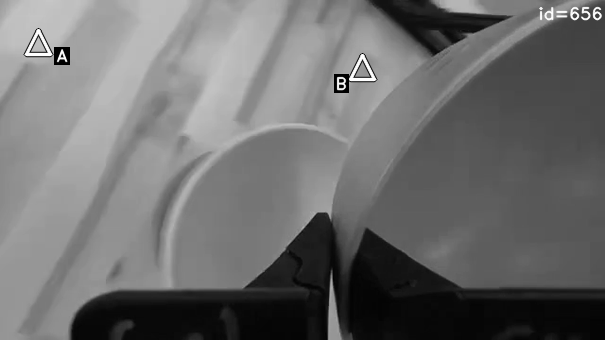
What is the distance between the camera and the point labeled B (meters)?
Roughly 0.464 meters

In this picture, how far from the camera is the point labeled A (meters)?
Roughly 0.284 meters

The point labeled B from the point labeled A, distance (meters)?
Roughly 0.384 meters

